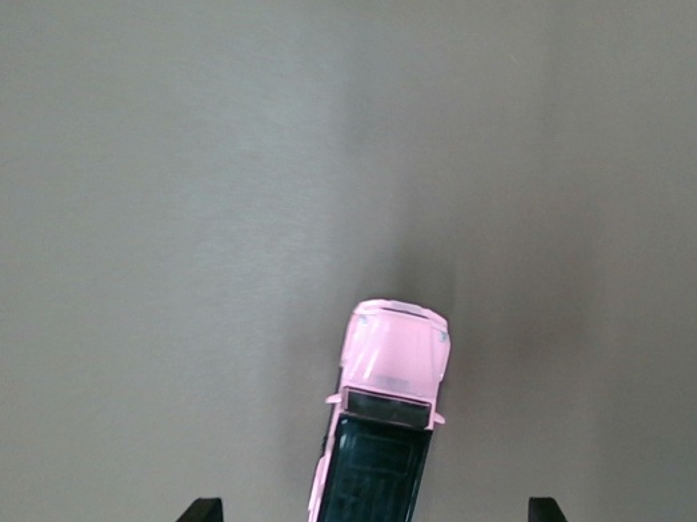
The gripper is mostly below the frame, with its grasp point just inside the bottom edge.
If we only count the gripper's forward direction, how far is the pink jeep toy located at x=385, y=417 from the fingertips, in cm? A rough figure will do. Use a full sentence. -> The remaining forward travel before the fingers are even with the pink jeep toy located at x=385, y=417 is 6 centimeters.
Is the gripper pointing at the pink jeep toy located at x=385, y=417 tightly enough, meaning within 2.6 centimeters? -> yes
